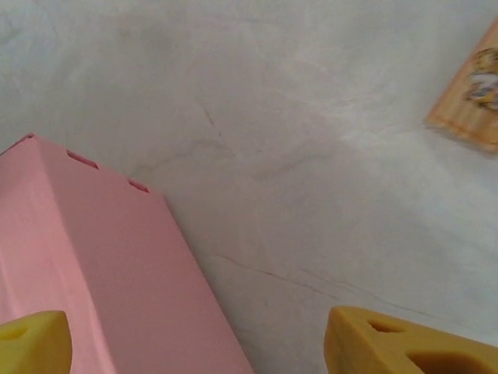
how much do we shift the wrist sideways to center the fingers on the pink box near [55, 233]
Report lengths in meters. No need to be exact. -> Just about 0.04 m left.
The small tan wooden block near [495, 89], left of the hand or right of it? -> The answer is right.
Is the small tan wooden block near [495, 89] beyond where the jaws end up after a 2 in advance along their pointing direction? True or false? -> True
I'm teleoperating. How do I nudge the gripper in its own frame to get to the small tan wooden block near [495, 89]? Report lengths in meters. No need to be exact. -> Move 0.11 m right, 0.03 m up and 0.09 m forward.
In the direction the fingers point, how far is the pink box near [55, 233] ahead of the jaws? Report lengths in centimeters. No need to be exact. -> About 5 cm.
